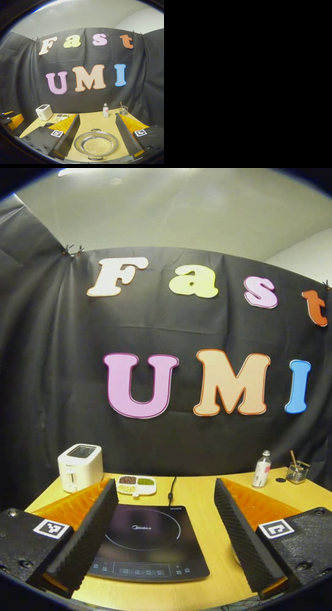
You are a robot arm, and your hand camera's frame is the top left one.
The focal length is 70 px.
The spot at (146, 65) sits 716 millimeters from the camera.
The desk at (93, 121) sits 650 millimeters from the camera.
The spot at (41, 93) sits 922 millimeters from the camera.
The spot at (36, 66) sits 904 millimeters from the camera.
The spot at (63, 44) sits 900 millimeters from the camera.
